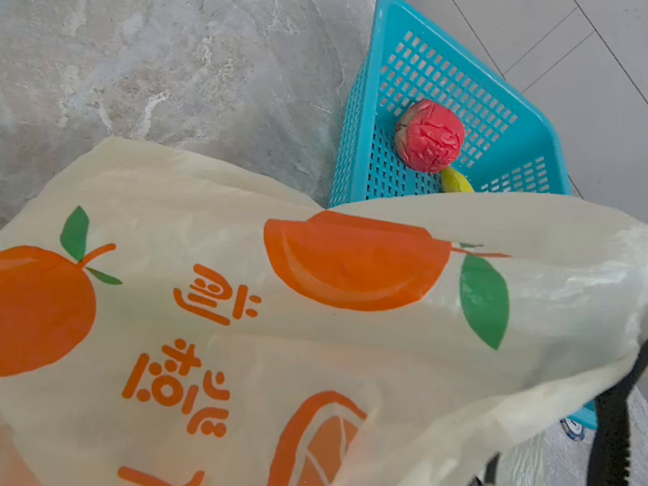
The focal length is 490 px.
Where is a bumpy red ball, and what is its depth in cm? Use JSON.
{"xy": [430, 135], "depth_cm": 55.6}
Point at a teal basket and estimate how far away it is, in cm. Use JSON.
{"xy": [420, 64], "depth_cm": 56.1}
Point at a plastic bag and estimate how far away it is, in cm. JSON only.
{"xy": [513, 292], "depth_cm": 13.8}
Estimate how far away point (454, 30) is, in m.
0.76
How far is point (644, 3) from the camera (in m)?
0.60
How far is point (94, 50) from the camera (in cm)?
39.8
